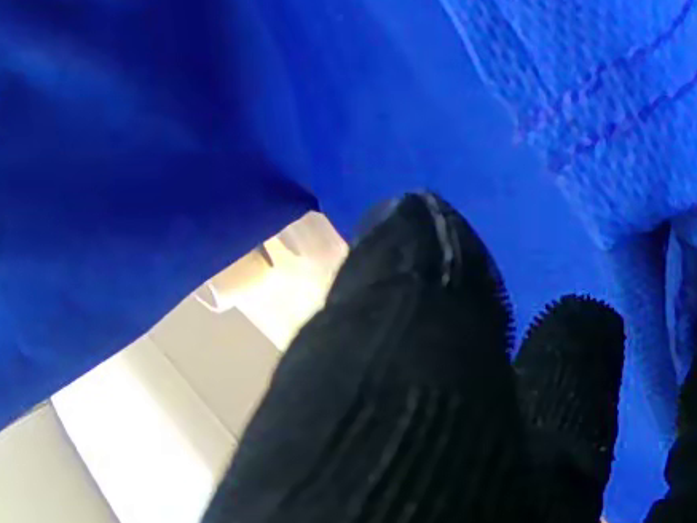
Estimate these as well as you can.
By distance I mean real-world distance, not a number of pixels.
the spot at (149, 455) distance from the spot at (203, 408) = 4.4 cm
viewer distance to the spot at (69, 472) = 59.4 cm
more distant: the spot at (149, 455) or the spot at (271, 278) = The spot at (271, 278)
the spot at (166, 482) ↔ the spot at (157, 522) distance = 2.3 cm
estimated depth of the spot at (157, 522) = 54.3 cm
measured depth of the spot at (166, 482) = 55.2 cm
